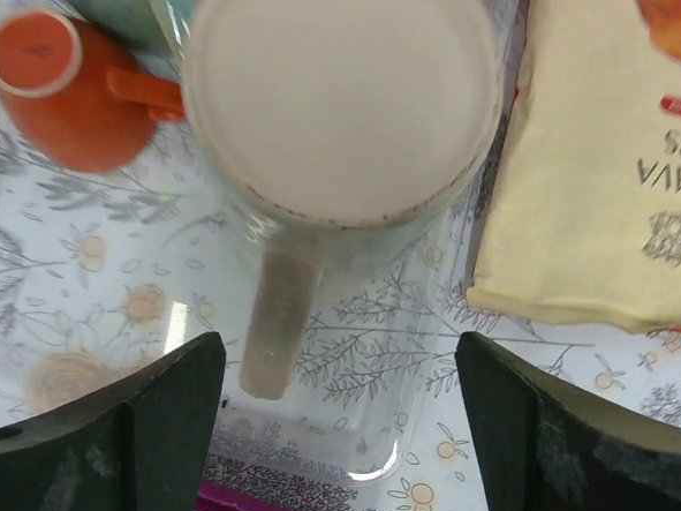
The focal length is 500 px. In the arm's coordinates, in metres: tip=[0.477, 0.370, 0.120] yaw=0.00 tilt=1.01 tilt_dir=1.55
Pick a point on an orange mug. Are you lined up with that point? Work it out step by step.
Orange mug: at (88, 106)
Spot straight below the gripper: (338, 347)
Gap right in the image ≈ -0.104 m
Gap up in the image ≈ 0.100 m
Image right, in the arm's axes = (cos(yaw), sin(yaw)) = (cos(0.00), sin(0.00)) = (1.000, 0.000)
Image up, in the arm's axes = (-sin(yaw), cos(yaw)) = (0.000, 1.000)
Move = gap right * image right + gap up * image up = -0.104 * (1.000, 0.000) + 0.100 * (0.000, 1.000) = (-0.104, 0.100) m
Target = tip + move = (0.477, 0.370) + (-0.104, 0.100) = (0.373, 0.470) m
Distance to move = sqrt((-0.104)^2 + 0.100^2) = 0.144 m
Lined up (within 0.02 m)? 0.144 >= 0.02, so no
